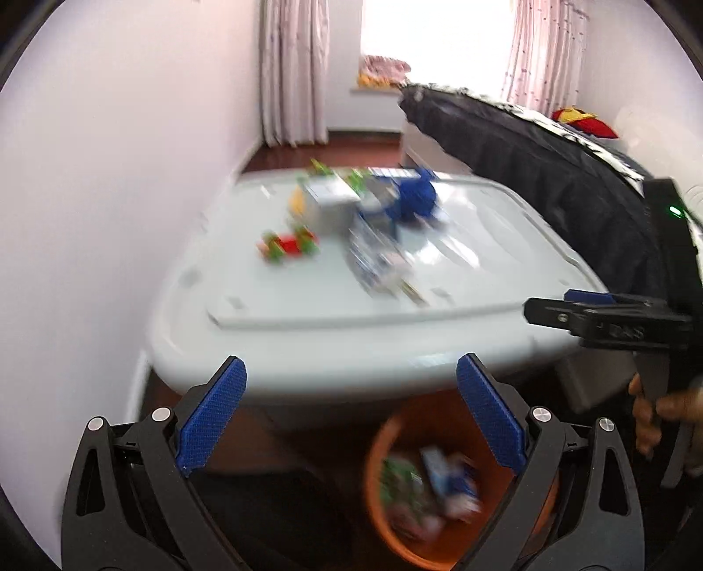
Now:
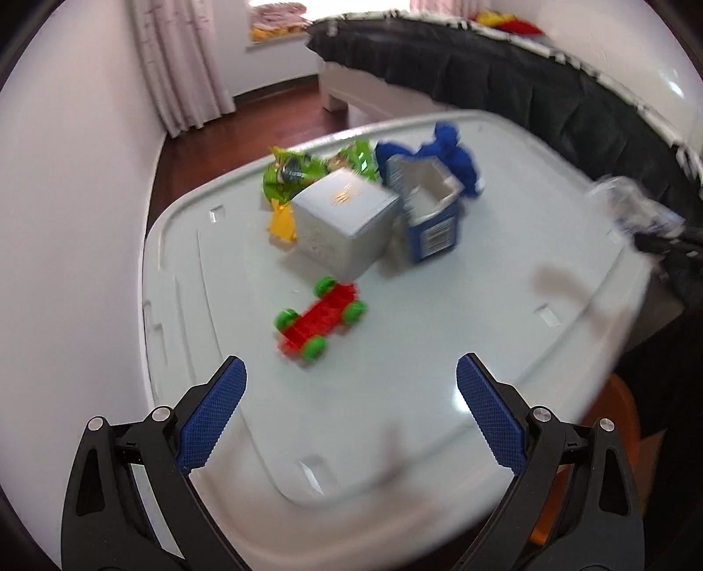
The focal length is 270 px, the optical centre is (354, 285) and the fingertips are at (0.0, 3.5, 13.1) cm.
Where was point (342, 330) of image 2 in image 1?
[296, 254]
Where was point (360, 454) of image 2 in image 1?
[264, 308]
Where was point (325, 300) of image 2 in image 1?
[295, 236]
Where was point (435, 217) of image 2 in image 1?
[375, 210]
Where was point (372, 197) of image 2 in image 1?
[346, 194]
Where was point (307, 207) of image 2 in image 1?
[307, 188]
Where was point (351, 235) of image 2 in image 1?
[320, 205]
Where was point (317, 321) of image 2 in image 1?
[284, 242]
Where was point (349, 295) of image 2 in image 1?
[309, 237]
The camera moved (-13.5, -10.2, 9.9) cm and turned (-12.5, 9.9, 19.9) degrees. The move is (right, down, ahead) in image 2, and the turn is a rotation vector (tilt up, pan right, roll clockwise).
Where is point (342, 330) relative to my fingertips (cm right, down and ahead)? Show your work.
Same point in image 1: (296, 254)
Lens distortion: small
Without the rotation = (296, 254) rotated by (12.5, -9.9, -19.9) degrees = (223, 222)
Shift in x = 223 - 342 = -119 px
Pixels from centre = 223 - 354 = -131 px
Depth = (focal length · move right - pixels from centre · move ahead) / shift = (270 · (-13.5) - (-131) · 9.9) / (-119) = (-3645 - (-1296.9)) / (-119) = -2348.1 / (-119) = 19.7 cm
Right of the camera = (x - centre x) · depth / focal length = (342 - 354) · 19.7 / 270 = -0.9 cm
Down from the camera = (y - centre y) · depth / focal length = (330 - 285) · 19.7 / 270 = 3.3 cm
Offset = (right, down, depth) - fingertips = (-0.9, 3.3, 19.7) - (0.0, 3.5, 13.1) = (-0.9, -0.2, 6.6) cm
Would closing now pinch that exact spot? no
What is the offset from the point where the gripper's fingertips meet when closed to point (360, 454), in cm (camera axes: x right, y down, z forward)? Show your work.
Same point in image 1: (264, 308)
Lens distortion: too large to triangulate
Depth by eye ≈ 14.9 cm
Right of the camera ≈ 0.4 cm
Down from the camera ≈ 10.9 cm
Offset = (right, down, depth) - fingertips = (0.4, 10.9, 14.9) - (0.0, 3.5, 13.1) = (0.4, 7.4, 1.8) cm
Would closing now pinch that exact spot? no
